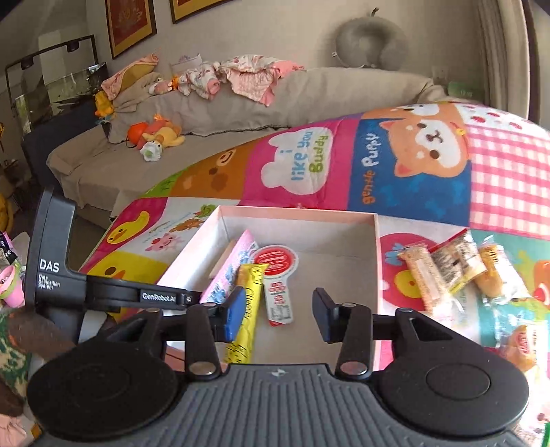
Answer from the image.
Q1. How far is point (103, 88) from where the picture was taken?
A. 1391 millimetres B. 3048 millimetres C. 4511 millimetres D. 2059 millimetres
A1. A.

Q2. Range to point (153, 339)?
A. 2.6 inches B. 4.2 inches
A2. A.

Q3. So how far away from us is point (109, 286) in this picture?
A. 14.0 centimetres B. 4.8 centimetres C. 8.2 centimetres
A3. A.

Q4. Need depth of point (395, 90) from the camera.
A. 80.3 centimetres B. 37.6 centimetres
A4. A.

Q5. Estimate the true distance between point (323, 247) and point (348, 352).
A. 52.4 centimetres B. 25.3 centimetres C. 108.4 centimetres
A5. B.

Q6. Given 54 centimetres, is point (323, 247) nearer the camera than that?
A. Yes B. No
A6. A.

